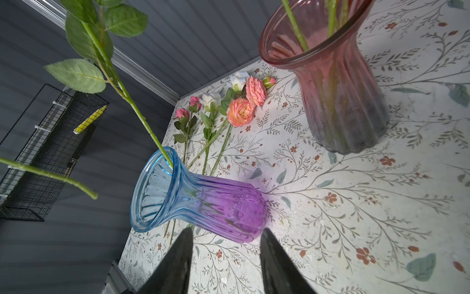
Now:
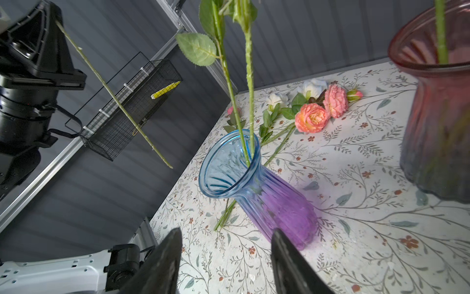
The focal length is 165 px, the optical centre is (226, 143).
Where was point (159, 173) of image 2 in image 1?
[115, 209]
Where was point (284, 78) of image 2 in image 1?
[217, 74]
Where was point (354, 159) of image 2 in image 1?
[283, 138]
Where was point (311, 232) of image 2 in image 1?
[263, 216]
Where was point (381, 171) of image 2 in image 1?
[303, 142]
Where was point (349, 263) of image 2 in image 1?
[294, 233]
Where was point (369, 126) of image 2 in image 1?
[288, 104]
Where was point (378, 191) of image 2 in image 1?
[303, 161]
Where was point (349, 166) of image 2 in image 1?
[280, 145]
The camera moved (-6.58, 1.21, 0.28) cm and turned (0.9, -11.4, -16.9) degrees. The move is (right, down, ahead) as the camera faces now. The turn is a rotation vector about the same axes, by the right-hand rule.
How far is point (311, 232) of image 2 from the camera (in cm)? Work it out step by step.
In image 1: (263, 216)
Lens distortion: small, but non-square pixels can throw off triangulation
Depth ≈ 27.9 cm
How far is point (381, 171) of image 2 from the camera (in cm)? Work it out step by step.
In image 1: (303, 142)
Lens distortion: small
Corrected for the turn = (303, 142) rotated by (-0.9, 11.4, 16.9) degrees = (343, 175)
Parallax in x = 343 - 381 = -38 px
Pixels from centre = 343 - 226 = 117 px
Depth = (focal length * move right - pixels from centre * move ahead) / parallax = (165 * (-6.58) - 117 * 0.28) / (-38) = (-1085.7 - 32.76) / (-38) = -1118.46 / (-38) = 29.4 cm
